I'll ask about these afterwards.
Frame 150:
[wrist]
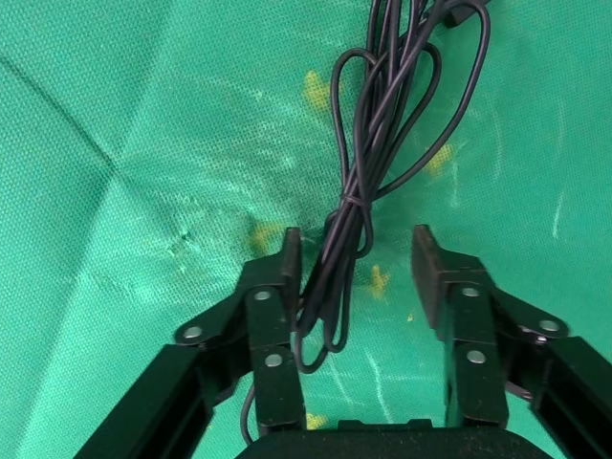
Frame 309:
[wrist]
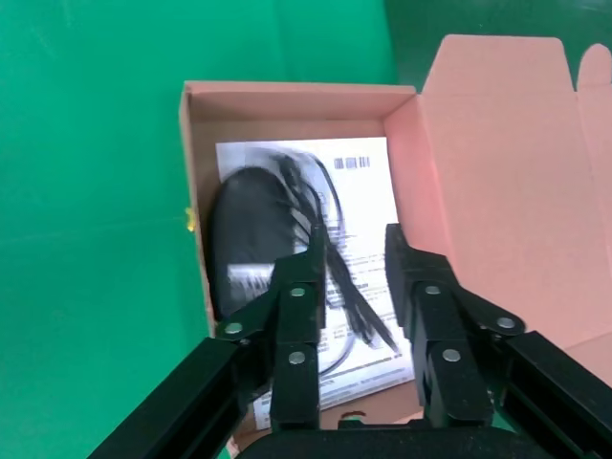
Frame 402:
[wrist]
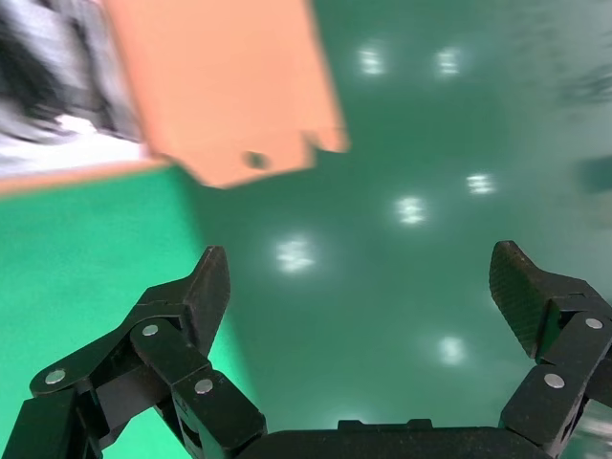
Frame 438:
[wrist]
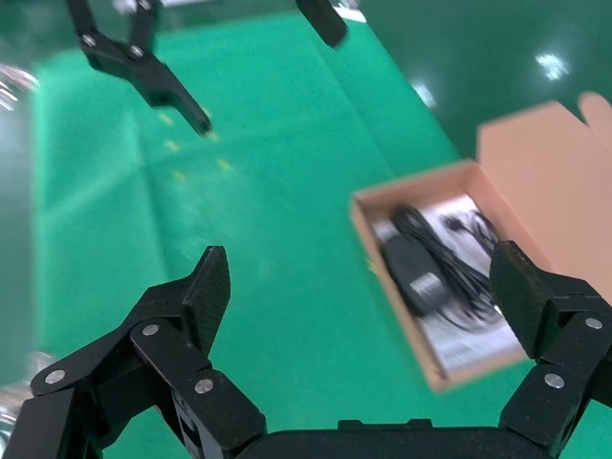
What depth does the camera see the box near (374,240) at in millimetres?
529 mm
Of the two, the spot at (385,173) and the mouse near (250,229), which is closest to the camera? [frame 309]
The mouse near (250,229)
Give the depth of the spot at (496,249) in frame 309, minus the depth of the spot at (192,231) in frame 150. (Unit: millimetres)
160 mm
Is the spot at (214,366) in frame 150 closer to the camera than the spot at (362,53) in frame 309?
Yes
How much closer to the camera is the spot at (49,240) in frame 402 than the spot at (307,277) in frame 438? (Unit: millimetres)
122 mm
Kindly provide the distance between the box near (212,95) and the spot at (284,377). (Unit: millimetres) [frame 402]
334 mm
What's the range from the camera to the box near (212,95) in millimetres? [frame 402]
438 mm
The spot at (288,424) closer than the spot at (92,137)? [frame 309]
Yes
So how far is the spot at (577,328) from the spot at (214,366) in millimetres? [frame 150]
200 mm
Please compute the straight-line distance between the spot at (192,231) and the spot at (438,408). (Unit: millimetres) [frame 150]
156 mm
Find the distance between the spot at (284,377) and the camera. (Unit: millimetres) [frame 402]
508 mm
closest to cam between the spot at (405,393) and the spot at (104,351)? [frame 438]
The spot at (104,351)
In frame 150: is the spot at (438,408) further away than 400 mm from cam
No
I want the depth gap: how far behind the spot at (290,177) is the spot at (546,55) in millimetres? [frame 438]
162 mm
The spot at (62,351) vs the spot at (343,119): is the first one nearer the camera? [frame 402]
Yes
